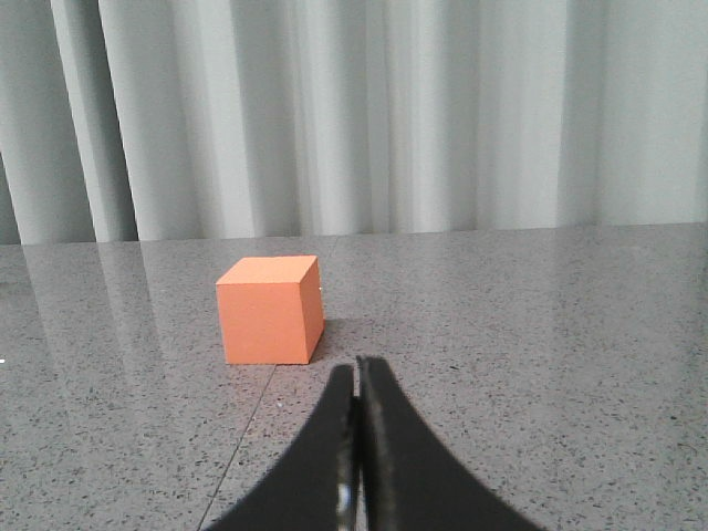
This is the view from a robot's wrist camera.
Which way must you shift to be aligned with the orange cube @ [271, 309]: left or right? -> The answer is left.
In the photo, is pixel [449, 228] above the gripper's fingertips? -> Yes.
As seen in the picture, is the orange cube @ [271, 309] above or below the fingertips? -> The orange cube @ [271, 309] appears above the fingertips in the picture.
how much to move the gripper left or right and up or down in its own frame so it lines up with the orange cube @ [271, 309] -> Move 6.0 cm left and 9.9 cm down.
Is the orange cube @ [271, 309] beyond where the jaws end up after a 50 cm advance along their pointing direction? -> no
